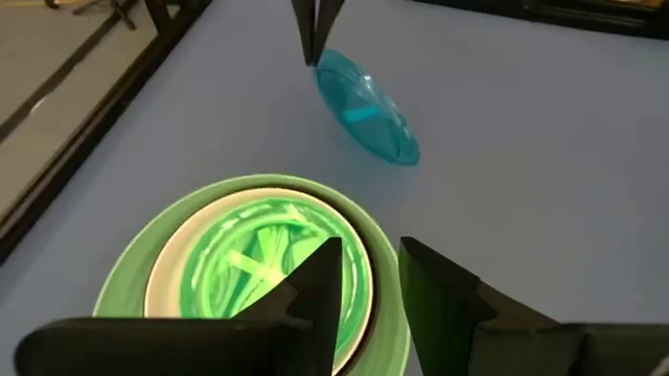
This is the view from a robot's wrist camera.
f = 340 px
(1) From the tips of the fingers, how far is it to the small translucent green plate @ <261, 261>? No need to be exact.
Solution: The fingertips are 224 mm from the small translucent green plate @ <261, 261>.
